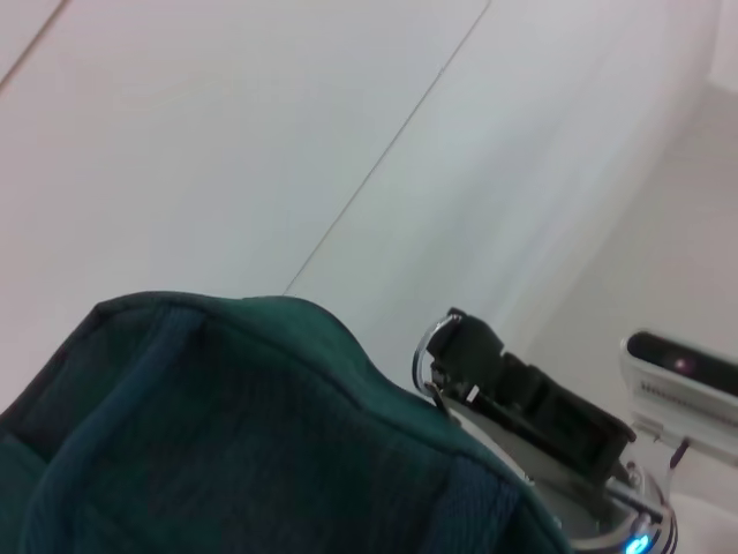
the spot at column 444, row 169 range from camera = 0.840 m
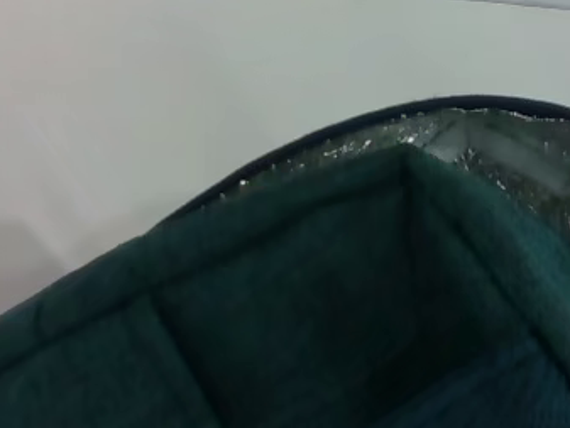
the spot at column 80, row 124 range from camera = 0.431 m
